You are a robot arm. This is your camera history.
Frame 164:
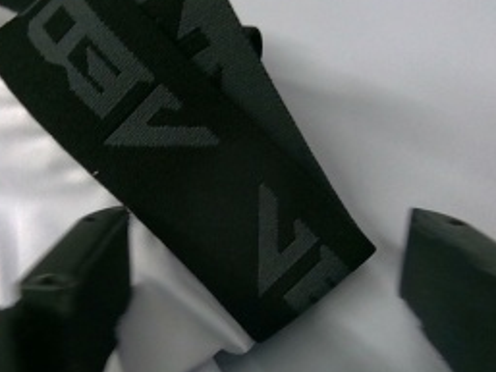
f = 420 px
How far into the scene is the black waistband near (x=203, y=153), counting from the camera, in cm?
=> 9.8 cm
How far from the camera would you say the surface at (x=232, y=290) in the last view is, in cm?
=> 9.8 cm
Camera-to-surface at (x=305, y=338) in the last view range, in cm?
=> 10.6 cm
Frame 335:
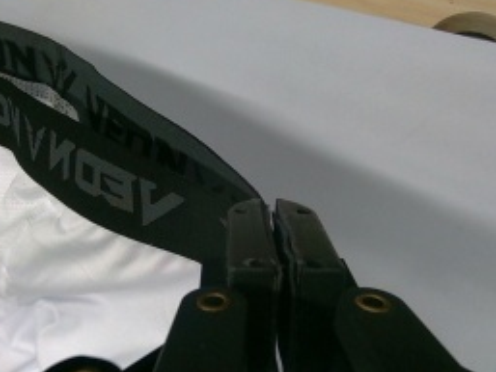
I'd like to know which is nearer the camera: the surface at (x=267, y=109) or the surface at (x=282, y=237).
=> The surface at (x=282, y=237)
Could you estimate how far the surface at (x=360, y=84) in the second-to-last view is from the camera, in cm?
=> 14.3 cm
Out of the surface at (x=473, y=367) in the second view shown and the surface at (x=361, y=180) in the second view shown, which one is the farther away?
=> The surface at (x=361, y=180) in the second view shown
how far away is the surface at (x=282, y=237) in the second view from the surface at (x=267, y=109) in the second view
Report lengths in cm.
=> 18.8 cm
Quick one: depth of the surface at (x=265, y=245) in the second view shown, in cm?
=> 8.6 cm
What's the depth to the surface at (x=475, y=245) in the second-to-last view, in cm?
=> 7.5 cm
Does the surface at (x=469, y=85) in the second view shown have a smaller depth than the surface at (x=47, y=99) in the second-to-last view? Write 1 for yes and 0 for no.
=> 0
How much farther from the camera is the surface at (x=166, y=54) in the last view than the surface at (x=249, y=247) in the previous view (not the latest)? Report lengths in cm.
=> 21.8 cm
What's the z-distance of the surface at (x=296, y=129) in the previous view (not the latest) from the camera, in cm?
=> 10.2 cm
